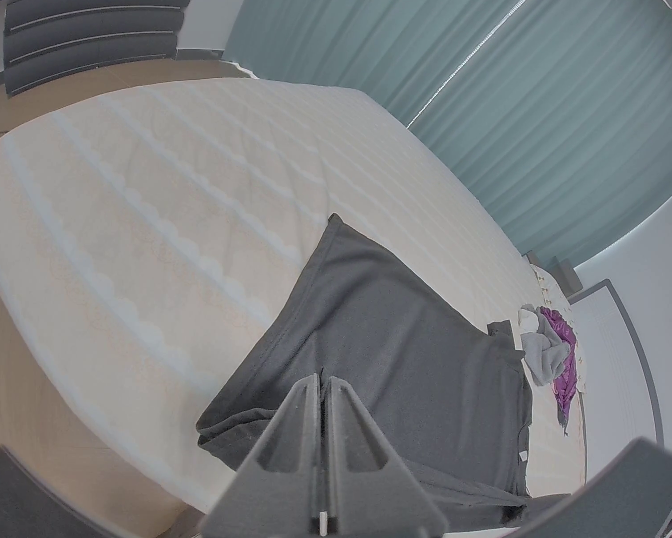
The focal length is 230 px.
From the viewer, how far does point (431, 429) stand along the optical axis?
234mm

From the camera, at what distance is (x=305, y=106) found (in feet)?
1.710

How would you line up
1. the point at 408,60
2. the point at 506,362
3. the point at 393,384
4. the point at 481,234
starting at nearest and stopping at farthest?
the point at 393,384, the point at 506,362, the point at 481,234, the point at 408,60

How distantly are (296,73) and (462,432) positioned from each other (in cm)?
209.7

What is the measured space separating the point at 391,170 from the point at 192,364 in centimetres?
59.7

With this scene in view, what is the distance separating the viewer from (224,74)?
1392 millimetres

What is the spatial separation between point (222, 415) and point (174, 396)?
38mm

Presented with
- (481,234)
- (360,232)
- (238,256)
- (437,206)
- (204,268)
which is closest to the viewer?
(204,268)

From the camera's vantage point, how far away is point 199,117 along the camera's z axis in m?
0.284

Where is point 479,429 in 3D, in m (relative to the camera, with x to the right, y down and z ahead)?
(0.228, 0.250, 0.284)

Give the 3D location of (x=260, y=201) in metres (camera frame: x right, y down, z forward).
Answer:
(-0.092, -0.083, 0.267)

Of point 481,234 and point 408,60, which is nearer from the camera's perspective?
point 481,234

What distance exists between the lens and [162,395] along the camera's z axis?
0.410 feet

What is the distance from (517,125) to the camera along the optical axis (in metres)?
1.038

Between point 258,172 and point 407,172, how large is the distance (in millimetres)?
506

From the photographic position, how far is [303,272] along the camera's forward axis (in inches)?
9.72

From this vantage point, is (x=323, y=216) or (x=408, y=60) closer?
(x=323, y=216)

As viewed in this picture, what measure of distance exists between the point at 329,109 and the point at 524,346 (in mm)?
887

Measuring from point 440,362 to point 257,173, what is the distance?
1.212ft

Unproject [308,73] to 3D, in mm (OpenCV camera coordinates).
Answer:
(-185, -1431, 1362)

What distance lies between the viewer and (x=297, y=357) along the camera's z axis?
19.7 centimetres

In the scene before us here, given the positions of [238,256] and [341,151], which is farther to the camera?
[341,151]

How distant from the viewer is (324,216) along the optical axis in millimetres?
319
